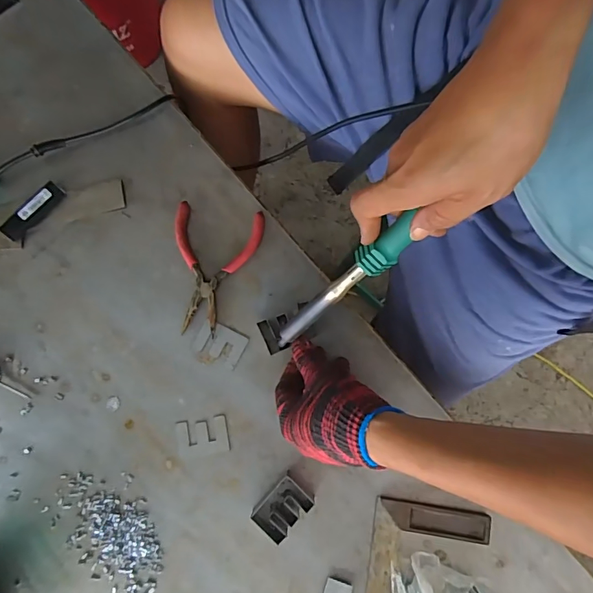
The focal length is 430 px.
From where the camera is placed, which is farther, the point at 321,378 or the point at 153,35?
the point at 153,35

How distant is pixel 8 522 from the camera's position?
446mm

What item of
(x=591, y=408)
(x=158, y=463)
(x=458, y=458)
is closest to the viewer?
(x=458, y=458)

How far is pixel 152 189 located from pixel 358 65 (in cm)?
27.0

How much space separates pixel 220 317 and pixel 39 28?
420 mm

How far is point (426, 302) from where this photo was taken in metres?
0.499

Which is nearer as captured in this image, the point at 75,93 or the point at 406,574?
the point at 406,574

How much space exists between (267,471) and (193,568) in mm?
118

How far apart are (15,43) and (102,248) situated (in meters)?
0.291

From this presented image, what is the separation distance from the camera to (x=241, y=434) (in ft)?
1.511

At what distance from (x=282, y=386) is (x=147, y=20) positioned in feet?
3.878

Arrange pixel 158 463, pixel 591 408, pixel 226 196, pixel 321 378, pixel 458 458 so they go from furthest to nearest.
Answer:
1. pixel 591 408
2. pixel 226 196
3. pixel 158 463
4. pixel 321 378
5. pixel 458 458

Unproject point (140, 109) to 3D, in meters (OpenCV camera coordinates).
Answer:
(-0.190, -0.228, 0.527)

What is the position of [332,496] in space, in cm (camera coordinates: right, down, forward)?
(3.7, 20.8, 45.0)

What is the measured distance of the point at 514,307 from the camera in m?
0.452

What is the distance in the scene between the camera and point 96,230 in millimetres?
500

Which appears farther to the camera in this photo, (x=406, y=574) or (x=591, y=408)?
(x=591, y=408)

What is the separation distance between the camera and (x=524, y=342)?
0.477 m

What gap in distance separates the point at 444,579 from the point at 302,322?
26.9cm

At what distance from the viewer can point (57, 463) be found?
45.6cm

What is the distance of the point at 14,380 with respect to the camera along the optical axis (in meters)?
0.470

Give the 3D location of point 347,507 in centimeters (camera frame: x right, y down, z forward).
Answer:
(5.3, 21.9, 45.0)

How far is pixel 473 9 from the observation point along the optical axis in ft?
1.383
